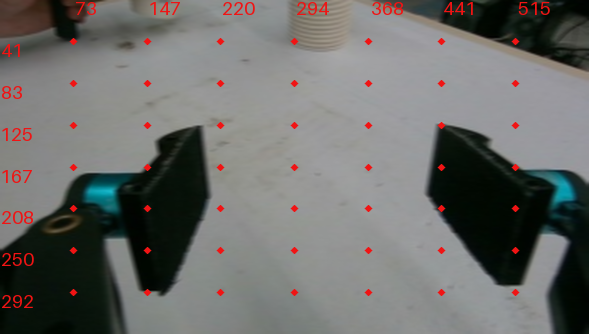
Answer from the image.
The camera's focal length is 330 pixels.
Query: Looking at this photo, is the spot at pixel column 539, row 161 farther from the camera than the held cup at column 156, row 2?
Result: No.
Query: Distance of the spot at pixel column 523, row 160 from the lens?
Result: 25.8 cm.
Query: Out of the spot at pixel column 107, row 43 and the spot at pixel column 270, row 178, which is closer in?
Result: The spot at pixel column 270, row 178.
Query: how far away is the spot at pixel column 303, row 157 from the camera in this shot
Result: 25.9 cm.
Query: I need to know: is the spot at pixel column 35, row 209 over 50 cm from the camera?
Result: No.
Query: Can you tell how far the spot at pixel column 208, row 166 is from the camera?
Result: 25.2 cm.
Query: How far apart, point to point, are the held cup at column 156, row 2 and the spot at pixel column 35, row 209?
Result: 28.1 cm.
